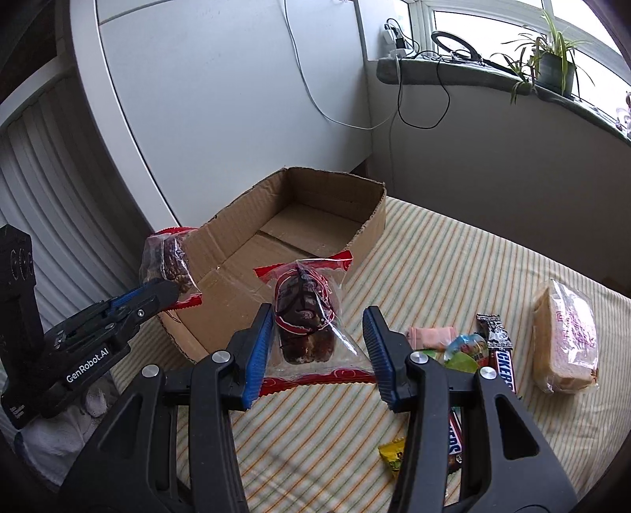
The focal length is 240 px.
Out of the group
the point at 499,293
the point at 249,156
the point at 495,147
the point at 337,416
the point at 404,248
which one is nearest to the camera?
the point at 337,416

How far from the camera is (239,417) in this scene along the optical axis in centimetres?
16.6

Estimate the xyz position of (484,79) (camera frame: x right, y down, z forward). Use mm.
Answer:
(398, -405, 365)

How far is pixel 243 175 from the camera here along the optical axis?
40.5 centimetres

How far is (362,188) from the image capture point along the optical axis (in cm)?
28.7

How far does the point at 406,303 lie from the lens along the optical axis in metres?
0.227

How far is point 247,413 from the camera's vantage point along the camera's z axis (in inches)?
6.67

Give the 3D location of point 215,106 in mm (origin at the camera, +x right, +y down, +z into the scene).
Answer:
(-158, -222, 306)

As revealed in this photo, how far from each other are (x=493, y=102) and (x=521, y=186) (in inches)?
9.18

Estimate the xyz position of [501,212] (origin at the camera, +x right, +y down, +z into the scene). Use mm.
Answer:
(530, -106, 546)

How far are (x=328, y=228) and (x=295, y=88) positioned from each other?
317mm

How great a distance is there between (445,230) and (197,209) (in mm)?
368

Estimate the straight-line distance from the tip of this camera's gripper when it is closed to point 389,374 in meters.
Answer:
0.063

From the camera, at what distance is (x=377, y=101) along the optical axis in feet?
1.957

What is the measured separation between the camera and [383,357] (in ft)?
0.263

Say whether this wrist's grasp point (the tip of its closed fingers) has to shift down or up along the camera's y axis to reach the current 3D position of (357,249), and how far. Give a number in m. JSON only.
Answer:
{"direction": "up", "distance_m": 0.037}

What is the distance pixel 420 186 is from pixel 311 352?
71.0cm

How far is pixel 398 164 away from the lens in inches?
27.28

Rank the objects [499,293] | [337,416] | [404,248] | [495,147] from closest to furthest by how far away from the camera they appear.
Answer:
[337,416], [499,293], [404,248], [495,147]

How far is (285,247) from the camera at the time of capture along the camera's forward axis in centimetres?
30.6

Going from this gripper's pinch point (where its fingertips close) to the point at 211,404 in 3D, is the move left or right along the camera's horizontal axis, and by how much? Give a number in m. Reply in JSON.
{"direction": "left", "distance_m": 0.030}

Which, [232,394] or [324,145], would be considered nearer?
[232,394]

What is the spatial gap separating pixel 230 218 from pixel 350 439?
279mm

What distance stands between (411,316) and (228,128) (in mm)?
374

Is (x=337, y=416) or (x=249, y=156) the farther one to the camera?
(x=249, y=156)

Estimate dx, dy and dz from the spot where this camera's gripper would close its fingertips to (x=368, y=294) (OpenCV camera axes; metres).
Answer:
(0.051, 0.010, 0.113)

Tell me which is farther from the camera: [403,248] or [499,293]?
[403,248]
